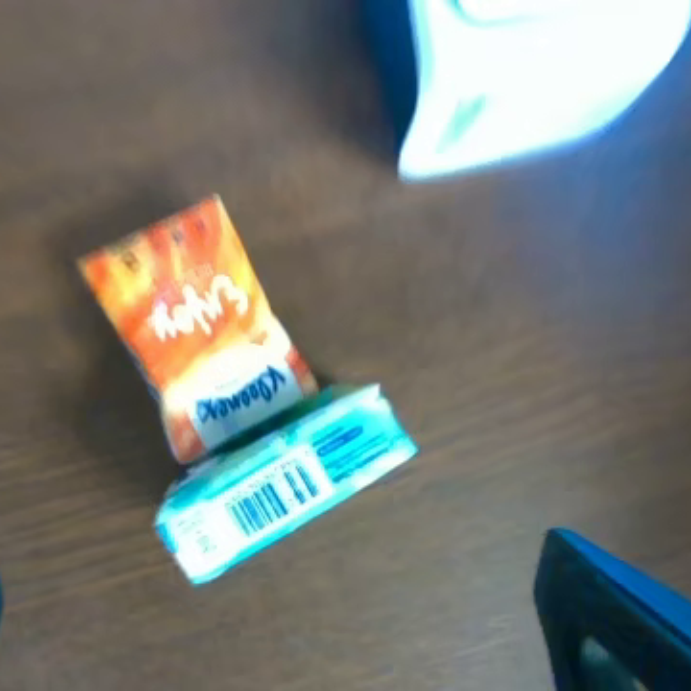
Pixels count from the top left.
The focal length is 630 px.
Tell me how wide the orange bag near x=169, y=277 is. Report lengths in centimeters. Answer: Somewhere near 4.6 cm.
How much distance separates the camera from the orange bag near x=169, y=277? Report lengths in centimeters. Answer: The depth is 20.5 cm.
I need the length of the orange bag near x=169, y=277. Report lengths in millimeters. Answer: around 74 mm
